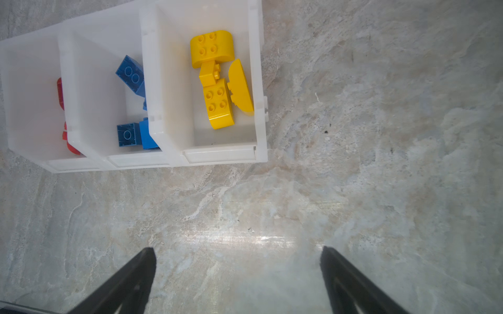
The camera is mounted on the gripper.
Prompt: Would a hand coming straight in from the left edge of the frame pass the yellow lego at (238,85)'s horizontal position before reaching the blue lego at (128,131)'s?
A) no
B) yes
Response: A

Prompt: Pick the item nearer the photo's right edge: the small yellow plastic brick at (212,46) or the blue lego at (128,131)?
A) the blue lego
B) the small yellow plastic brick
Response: B

